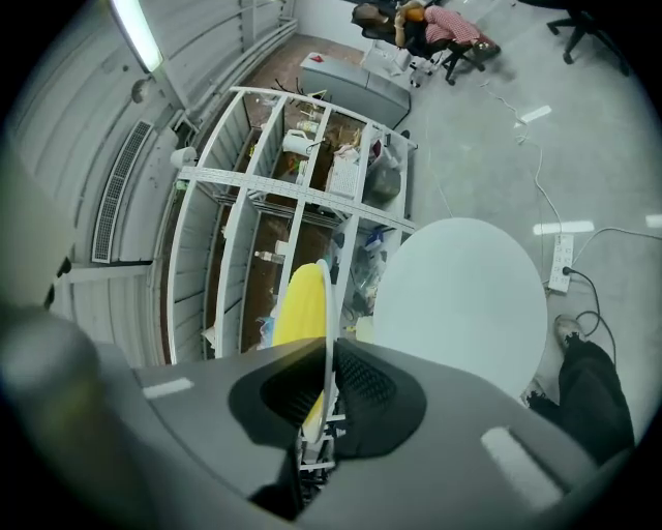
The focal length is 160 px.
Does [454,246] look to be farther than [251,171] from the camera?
No

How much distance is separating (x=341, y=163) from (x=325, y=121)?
1.409 ft

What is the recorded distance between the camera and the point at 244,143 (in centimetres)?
143.6

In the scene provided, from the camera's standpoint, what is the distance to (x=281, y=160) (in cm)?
129.5

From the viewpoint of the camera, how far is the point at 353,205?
1.17 meters

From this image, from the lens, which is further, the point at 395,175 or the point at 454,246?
the point at 395,175

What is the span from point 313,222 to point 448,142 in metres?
1.46

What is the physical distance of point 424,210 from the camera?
1.15m

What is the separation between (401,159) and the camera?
1352 millimetres

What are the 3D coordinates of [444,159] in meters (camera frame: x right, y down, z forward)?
(0.919, -0.841, 1.002)

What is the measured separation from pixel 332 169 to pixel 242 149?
1214 mm

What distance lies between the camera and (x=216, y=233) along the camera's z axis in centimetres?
139.4

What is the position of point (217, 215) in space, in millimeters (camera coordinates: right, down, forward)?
(-1219, -479, 1397)

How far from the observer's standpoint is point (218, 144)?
1.01 meters

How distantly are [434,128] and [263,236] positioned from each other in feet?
6.56

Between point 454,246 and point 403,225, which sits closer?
point 454,246

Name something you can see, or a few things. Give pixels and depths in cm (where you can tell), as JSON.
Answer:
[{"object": "table", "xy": [459, 301], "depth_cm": 27.3}, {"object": "corn", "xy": [294, 310]}, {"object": "plate", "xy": [329, 301]}]

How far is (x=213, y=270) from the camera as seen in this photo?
1401 millimetres
